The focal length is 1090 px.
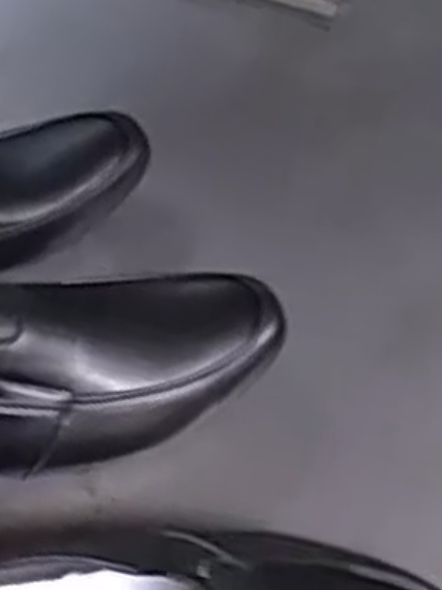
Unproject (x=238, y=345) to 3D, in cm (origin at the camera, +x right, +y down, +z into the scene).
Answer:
(1.0, 2.8, 62.6)

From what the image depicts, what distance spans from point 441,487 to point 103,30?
0.475 m

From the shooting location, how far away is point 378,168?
2.838 feet

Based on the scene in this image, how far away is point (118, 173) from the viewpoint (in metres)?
0.710

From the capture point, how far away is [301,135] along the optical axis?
88.8 centimetres

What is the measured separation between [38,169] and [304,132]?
0.909 feet

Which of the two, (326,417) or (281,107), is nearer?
(326,417)

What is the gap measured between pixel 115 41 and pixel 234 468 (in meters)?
0.393

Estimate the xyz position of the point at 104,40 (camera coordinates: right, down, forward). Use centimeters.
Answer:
(-9.4, -20.6, 86.5)

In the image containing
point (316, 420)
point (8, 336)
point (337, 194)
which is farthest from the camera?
point (337, 194)

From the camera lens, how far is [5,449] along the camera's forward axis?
1.966 ft

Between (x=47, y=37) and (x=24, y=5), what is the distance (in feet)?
0.159

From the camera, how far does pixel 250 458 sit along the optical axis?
2.086ft

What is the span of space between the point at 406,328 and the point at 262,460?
0.128m

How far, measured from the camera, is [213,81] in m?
0.896

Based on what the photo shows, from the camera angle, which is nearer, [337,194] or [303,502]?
[303,502]

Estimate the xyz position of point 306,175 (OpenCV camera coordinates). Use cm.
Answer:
(6.9, -9.7, 87.9)

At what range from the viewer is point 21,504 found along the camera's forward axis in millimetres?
610

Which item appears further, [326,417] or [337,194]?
[337,194]

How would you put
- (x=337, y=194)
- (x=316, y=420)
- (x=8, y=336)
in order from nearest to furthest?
(x=8, y=336) → (x=316, y=420) → (x=337, y=194)

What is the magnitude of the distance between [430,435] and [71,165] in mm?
278

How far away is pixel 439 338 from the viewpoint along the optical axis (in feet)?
2.241

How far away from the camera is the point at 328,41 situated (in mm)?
870
